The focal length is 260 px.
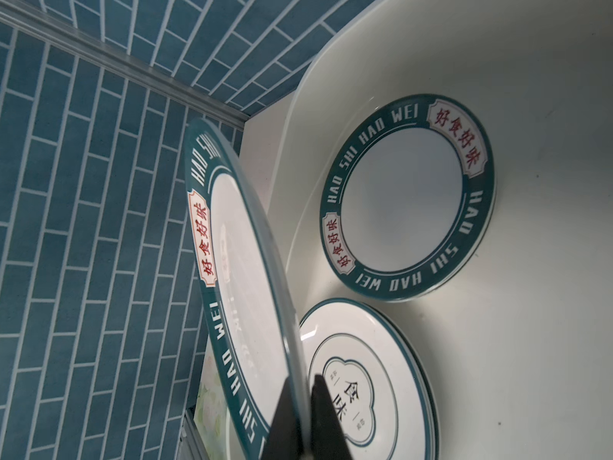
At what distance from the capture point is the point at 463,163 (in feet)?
0.682

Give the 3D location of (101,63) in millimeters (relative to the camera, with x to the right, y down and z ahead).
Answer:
(-409, -310, 517)

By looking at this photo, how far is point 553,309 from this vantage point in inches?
6.63

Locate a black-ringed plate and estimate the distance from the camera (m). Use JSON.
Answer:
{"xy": [365, 398], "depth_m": 0.244}

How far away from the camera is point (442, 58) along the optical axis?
0.234 m

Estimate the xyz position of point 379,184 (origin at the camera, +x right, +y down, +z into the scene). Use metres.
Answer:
(0.076, -0.044, 0.272)

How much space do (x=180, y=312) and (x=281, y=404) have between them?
666mm

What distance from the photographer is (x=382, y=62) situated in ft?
0.853

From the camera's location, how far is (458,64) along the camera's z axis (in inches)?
9.08

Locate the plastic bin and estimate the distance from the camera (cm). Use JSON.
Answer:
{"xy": [524, 119], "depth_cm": 20.0}

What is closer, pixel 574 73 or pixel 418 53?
pixel 574 73

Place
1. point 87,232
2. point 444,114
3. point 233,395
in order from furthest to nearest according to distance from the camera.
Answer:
point 87,232 → point 444,114 → point 233,395

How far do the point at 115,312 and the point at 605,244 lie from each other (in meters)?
0.743

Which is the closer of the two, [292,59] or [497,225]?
[497,225]

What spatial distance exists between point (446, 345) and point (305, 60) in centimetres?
45.4

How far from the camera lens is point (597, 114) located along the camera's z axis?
0.170 m

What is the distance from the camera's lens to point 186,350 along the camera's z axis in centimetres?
65.7

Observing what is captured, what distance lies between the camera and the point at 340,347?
0.914 ft

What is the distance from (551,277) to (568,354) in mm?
44
